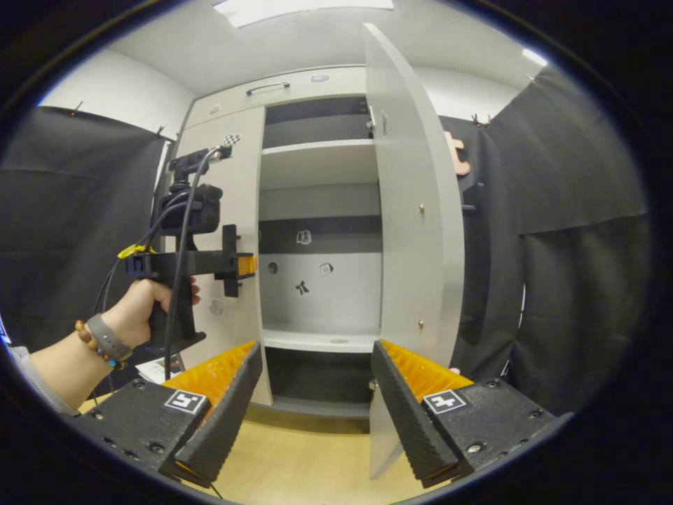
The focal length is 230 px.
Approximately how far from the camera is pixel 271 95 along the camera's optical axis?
407 mm

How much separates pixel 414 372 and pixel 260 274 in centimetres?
69.1

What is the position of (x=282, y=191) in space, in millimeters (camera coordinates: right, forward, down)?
(-174, 695, -227)

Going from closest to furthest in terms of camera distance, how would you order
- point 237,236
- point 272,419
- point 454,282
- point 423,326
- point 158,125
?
point 454,282 < point 423,326 < point 237,236 < point 272,419 < point 158,125

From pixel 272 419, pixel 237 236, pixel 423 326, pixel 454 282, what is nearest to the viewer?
pixel 454 282

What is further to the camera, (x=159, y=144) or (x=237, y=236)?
(x=159, y=144)

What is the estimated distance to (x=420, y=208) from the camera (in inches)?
6.53

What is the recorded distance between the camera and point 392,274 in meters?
0.31

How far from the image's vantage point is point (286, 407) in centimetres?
43.3

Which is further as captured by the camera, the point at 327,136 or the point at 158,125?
the point at 158,125

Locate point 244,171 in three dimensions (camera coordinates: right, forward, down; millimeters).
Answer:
(-183, 401, -189)

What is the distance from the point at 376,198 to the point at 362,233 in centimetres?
12.7

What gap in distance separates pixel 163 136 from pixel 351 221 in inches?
48.28

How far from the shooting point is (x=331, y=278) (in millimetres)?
695

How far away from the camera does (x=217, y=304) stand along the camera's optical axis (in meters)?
0.41

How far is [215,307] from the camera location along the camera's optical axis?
1.333 feet

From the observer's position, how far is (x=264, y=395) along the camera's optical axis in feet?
1.39

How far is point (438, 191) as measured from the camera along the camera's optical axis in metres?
0.13

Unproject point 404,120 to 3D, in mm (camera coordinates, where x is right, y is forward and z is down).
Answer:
(67, 168, -138)

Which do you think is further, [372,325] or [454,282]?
[372,325]

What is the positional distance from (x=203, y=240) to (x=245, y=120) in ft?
1.09

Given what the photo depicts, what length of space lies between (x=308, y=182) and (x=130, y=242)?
3.086ft

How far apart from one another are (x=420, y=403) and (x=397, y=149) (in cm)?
25.6
